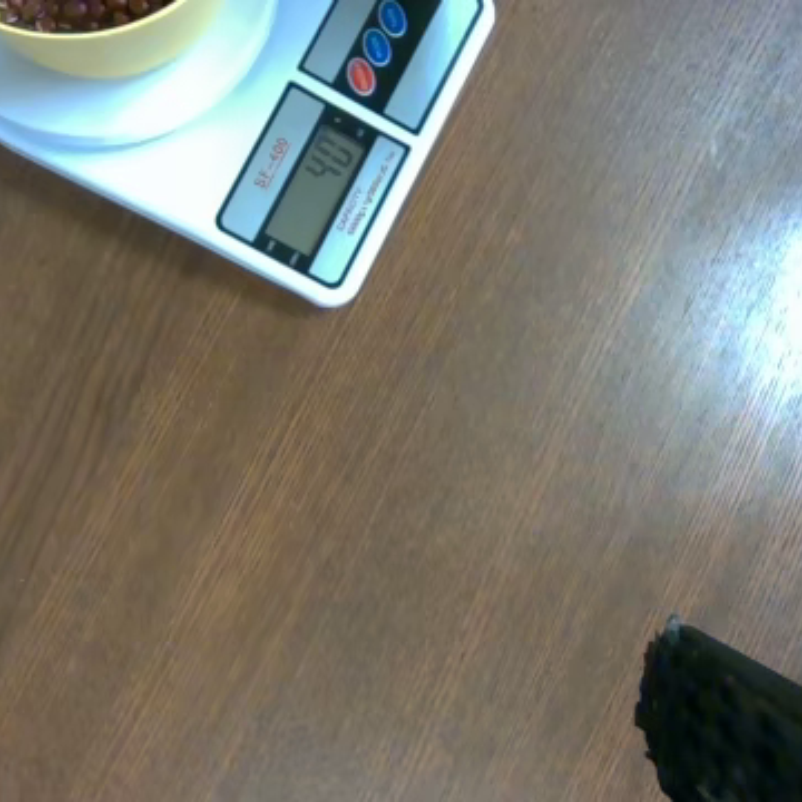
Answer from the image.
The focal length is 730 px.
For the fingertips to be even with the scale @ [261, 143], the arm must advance 23 centimeters.
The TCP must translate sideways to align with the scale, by 2 centimeters to the left.
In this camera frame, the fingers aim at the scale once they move up.
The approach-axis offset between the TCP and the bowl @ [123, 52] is 20 centimeters.
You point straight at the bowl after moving 7 centimeters to the left and 7 centimeters up.
